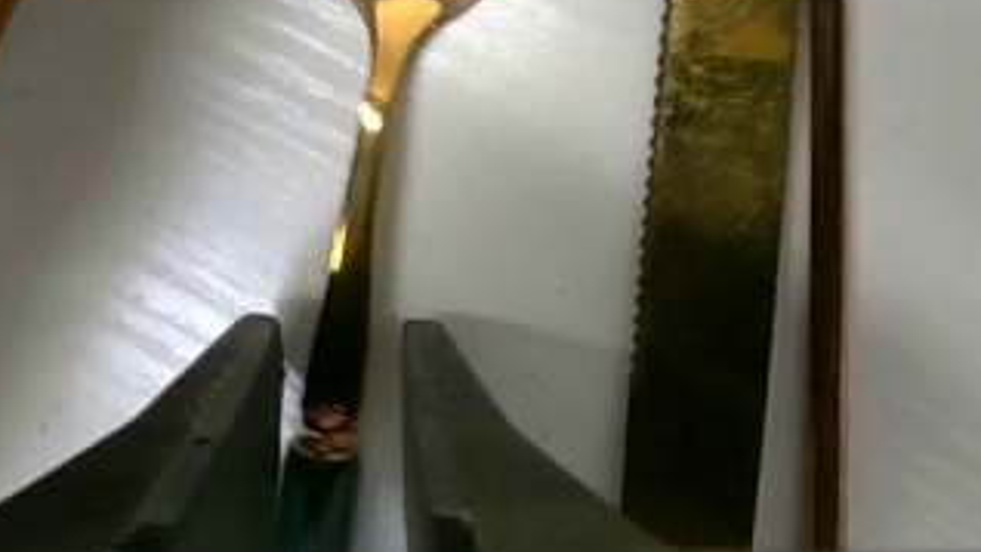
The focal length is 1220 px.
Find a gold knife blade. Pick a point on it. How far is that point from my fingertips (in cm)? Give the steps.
Where the fingertips would meet: pixel (337, 347), depth ≈ 14.9 cm
Gold knife blade: pixel (717, 171), depth ≈ 13.8 cm
Ahead = object depth − fingertip depth = 13.8 − 14.9 = -1.1 cm
Right of the fingertips ≈ 4.4 cm
Down from the fingertips ≈ -2.1 cm
Total distance = √(ahead² + right² + down²) = √((-1.1)² + 4.4² + (-2.1)²) = 5.0 cm
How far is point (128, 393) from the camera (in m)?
0.162
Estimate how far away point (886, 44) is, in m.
0.132
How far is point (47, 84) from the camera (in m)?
0.153
